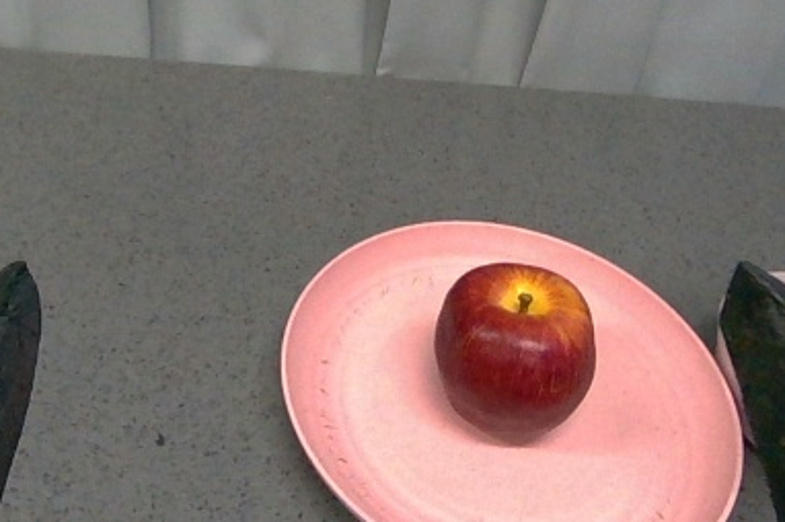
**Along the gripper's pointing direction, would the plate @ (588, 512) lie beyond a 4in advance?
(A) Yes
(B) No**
A

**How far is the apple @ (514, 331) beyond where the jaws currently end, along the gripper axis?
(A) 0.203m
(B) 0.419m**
A

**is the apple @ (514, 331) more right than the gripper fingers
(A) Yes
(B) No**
A

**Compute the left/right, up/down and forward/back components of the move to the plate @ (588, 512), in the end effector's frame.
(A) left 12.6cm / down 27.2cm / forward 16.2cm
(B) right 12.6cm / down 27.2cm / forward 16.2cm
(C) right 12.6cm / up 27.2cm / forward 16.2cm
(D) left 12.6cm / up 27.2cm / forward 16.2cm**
B

